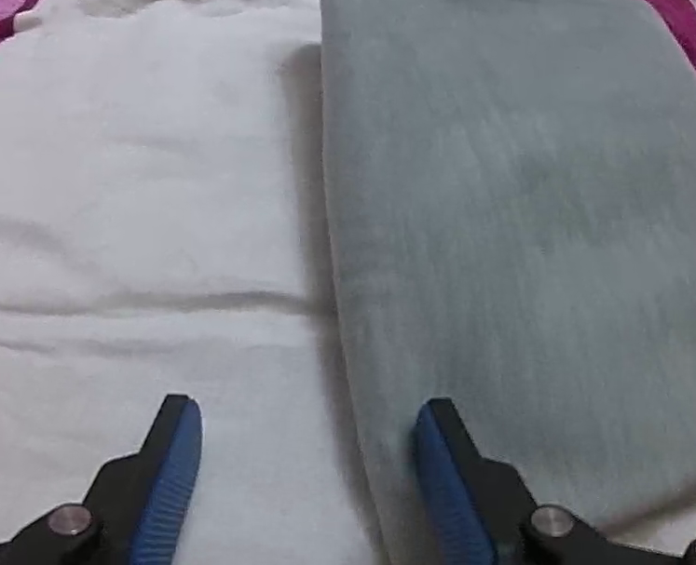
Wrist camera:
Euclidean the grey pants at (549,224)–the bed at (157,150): 122 mm
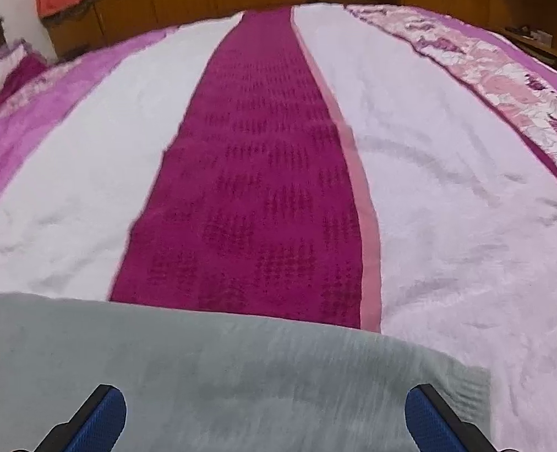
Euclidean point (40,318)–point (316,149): 268 mm
